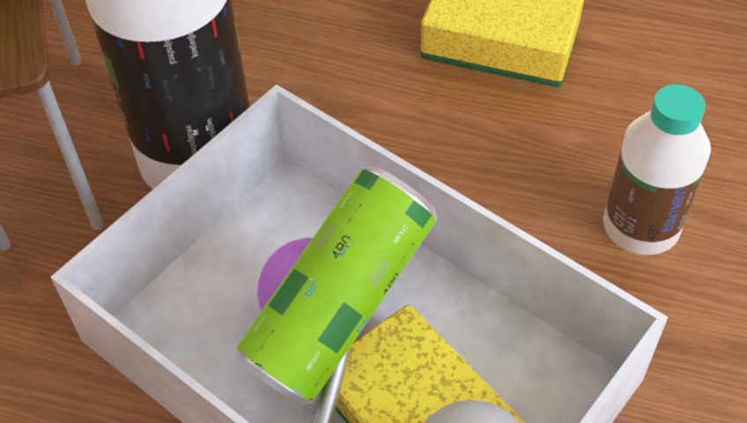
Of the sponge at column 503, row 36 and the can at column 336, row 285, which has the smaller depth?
The can is closer.

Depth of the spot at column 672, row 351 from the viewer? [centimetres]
About 65.5 cm.

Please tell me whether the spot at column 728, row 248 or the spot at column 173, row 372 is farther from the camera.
I'd go with the spot at column 728, row 248.

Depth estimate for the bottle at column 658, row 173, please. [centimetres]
I'd estimate 63.4 cm.

